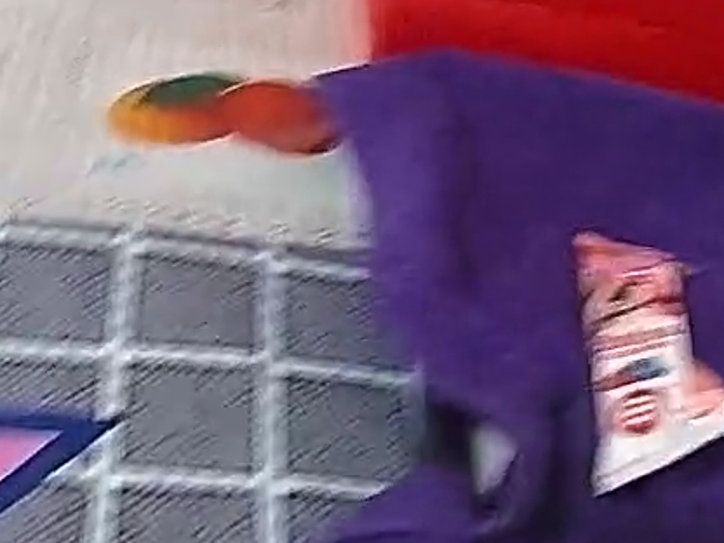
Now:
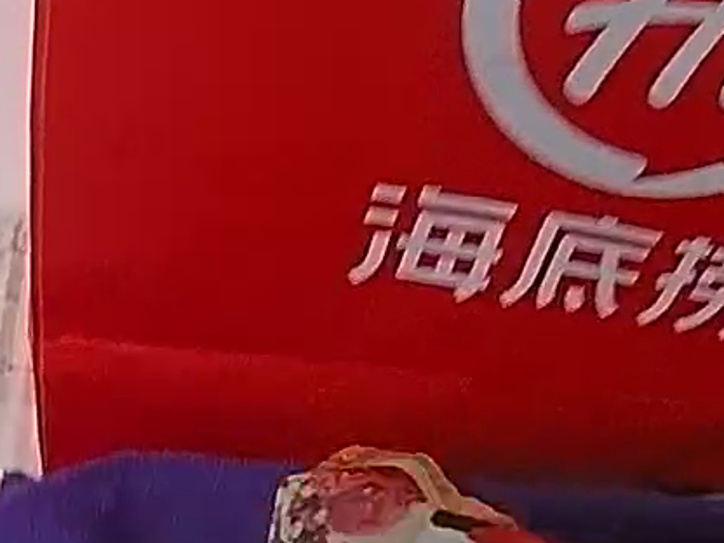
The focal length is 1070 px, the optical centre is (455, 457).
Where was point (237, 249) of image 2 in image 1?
out of view
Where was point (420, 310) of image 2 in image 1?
out of view
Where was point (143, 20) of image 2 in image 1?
out of view
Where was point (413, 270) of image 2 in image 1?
out of view
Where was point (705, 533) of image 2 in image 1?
out of view
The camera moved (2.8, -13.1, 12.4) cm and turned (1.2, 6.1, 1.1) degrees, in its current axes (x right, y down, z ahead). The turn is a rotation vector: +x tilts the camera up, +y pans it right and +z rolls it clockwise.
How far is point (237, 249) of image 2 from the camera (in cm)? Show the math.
In image 1: out of view, so can't triangulate
Depth by eye ≈ 21.0 cm
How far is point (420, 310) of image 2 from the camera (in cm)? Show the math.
In image 1: out of view, so can't triangulate
Depth by eye ≈ 23.0 cm
